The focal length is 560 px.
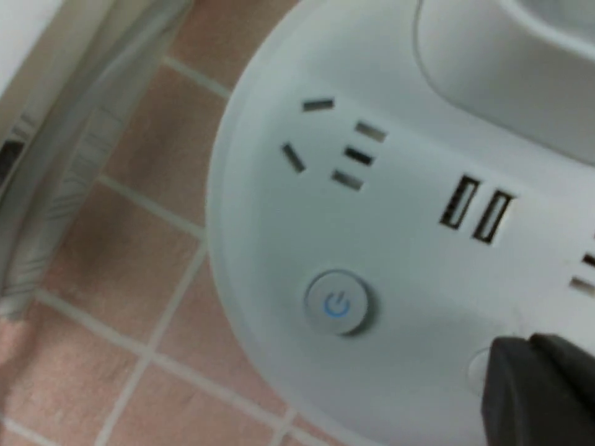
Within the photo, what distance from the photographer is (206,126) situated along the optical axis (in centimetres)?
16.8

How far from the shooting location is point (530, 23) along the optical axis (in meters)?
0.087

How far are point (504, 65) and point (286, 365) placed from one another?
89 mm

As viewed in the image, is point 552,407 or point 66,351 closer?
point 552,407

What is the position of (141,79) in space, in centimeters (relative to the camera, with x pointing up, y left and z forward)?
(4.2, 4.6, 16.7)

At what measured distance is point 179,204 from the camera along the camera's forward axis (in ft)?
0.559

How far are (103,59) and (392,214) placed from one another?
3.53 inches

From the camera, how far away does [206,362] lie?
174 mm

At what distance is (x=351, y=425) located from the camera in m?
0.148

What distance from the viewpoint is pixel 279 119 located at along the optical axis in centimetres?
14.3

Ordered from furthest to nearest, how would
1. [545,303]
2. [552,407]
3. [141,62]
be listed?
[141,62]
[545,303]
[552,407]

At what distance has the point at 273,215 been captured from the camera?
144mm

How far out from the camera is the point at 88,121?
163 mm

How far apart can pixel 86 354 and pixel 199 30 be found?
0.104m

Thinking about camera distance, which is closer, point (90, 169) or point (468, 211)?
point (468, 211)

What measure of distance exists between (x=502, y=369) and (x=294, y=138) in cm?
7.3

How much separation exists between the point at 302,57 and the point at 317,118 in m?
0.016

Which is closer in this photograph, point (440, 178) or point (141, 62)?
point (440, 178)

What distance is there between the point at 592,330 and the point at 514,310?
0.066 feet

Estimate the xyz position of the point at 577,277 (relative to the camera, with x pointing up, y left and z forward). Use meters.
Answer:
(-0.014, -0.070, 0.140)

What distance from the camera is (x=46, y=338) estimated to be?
17.6 cm

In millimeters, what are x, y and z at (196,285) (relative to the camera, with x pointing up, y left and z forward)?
(-19, 31, 172)

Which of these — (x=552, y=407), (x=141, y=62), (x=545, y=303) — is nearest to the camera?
(x=552, y=407)
